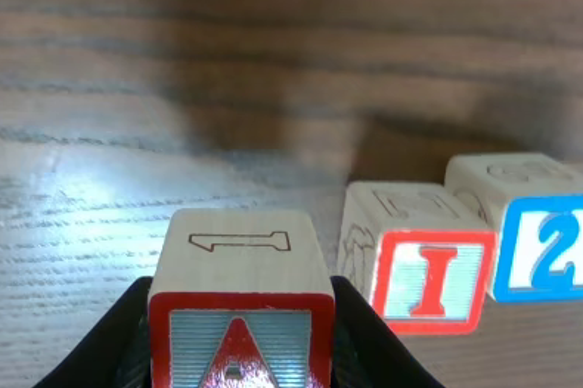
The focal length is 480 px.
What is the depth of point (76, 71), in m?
0.13
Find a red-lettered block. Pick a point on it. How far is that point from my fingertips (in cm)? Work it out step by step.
Where the fingertips would meet: at (231, 302), depth ~ 9.5 cm
Red-lettered block: at (418, 244), depth ~ 11.6 cm
Ahead = object depth - fingertip depth = 11.6 - 9.5 = 2.1 cm
Right of the fingertips ~ 4.5 cm
Down from the fingertips ~ -0.7 cm
Distance = sqrt(ahead**2 + right**2 + down**2) = sqrt(2.1**2 + 4.5**2 + (-0.7)**2) = 5.0 cm
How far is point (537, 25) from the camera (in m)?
0.13
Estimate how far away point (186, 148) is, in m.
0.14
